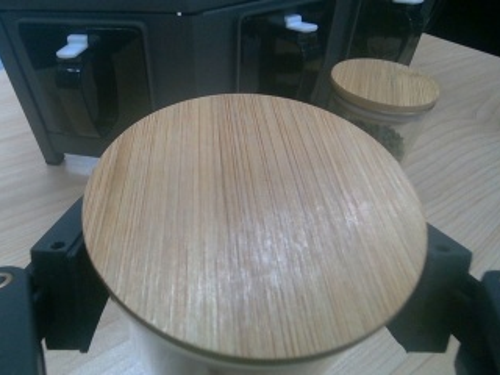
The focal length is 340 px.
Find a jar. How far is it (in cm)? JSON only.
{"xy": [386, 96], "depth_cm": 20.6}
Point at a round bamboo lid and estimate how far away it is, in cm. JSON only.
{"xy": [255, 224], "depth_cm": 5.9}
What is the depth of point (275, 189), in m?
0.07
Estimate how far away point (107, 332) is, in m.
0.19
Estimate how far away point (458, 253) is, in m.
0.07
